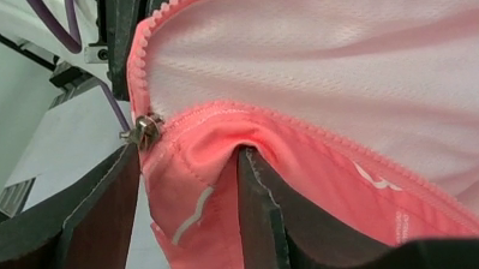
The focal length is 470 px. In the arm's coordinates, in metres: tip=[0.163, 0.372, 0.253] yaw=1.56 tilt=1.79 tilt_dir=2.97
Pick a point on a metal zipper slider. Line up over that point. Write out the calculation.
Metal zipper slider: at (142, 127)
Going straight down, the gripper lands at: (188, 155)
Offset right in the picture ≈ -0.011 m
Offset up in the picture ≈ 0.011 m
Picture right, in the arm's axes = (cos(yaw), sin(yaw)) = (cos(1.56), sin(1.56)) = (0.011, 1.000)
Picture up, in the arm's axes = (-sin(yaw), cos(yaw)) = (-1.000, 0.011)
Move = offset right * picture right + offset up * picture up = -0.011 * (0.011, 1.000) + 0.011 * (-1.000, 0.011) = (-0.011, -0.011) m
New position = tip + move = (0.163, 0.372) + (-0.011, -0.011) = (0.152, 0.361) m
Length of the move = sqrt((-0.011)^2 + (-0.011)^2) = 0.016 m
Lined up before the move (within 0.02 m)? 0.016 < 0.02, so yes
